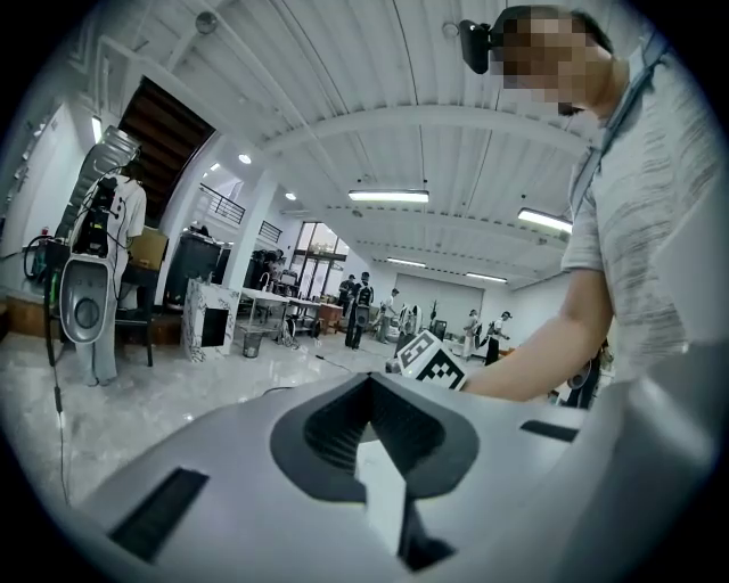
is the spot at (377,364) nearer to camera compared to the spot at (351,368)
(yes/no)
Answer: no
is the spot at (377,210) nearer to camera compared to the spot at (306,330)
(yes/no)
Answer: yes
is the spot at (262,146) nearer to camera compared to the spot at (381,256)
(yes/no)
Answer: yes
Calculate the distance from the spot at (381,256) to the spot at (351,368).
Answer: 3.0 meters
